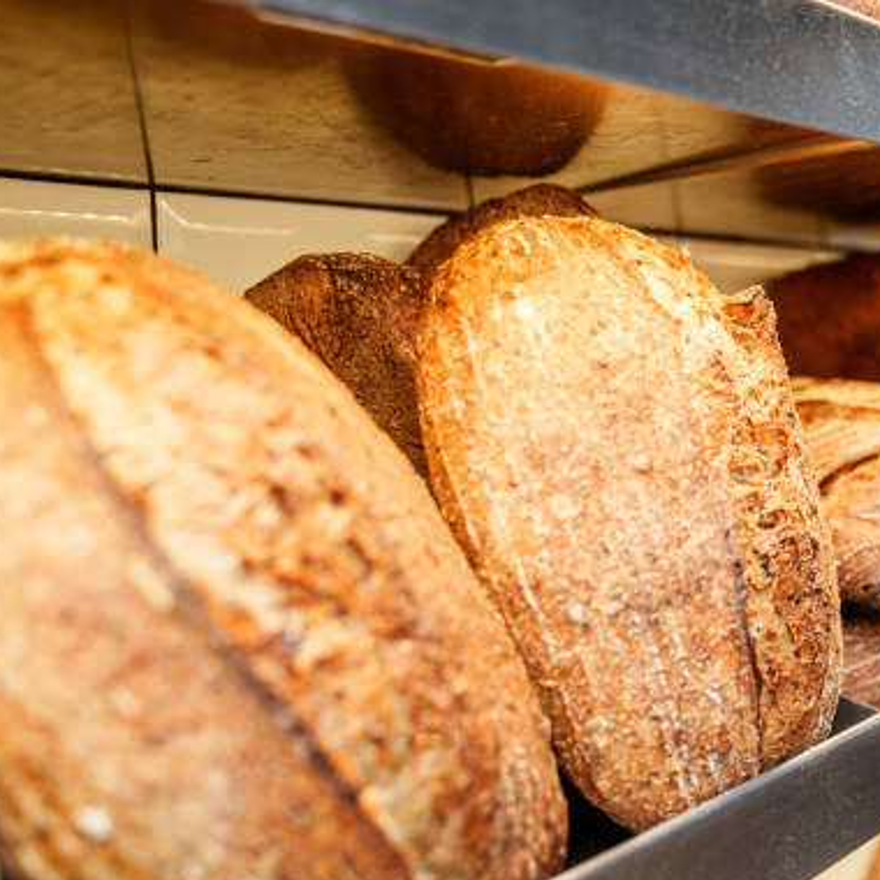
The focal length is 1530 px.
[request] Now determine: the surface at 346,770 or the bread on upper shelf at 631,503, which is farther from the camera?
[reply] bread on upper shelf at 631,503
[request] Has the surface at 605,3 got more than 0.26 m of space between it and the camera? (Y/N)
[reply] Y
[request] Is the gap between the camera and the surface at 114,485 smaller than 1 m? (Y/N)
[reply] Y
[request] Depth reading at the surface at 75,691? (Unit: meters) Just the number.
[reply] 0.534
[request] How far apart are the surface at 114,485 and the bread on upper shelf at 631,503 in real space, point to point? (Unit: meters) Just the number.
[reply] 0.223
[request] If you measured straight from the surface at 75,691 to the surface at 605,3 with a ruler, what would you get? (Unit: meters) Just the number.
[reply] 0.331
